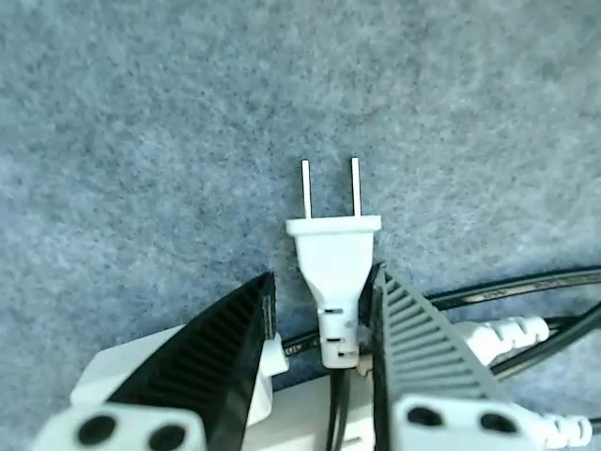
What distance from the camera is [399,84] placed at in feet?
0.35

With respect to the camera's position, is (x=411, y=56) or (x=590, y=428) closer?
(x=411, y=56)

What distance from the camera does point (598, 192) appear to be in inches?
4.48

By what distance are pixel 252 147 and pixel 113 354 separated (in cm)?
7.3

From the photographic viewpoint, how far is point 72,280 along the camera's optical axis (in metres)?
0.13

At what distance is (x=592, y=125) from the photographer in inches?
4.26

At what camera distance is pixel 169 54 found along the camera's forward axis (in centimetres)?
10.7

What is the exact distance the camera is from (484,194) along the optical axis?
11.5 cm

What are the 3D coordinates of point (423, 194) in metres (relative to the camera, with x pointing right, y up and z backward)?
(0.034, 0.008, -0.116)

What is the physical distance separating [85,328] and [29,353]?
22 mm

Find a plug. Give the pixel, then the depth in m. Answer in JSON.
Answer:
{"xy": [332, 249], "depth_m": 0.109}

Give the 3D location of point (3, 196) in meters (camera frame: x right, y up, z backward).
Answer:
(-0.084, 0.008, -0.120)

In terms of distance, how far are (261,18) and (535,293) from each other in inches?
4.21

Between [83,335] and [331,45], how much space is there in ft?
0.37

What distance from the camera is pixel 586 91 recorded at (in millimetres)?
106

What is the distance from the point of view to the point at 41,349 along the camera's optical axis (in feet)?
0.44

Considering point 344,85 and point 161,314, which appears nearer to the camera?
point 344,85

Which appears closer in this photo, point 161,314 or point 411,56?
point 411,56
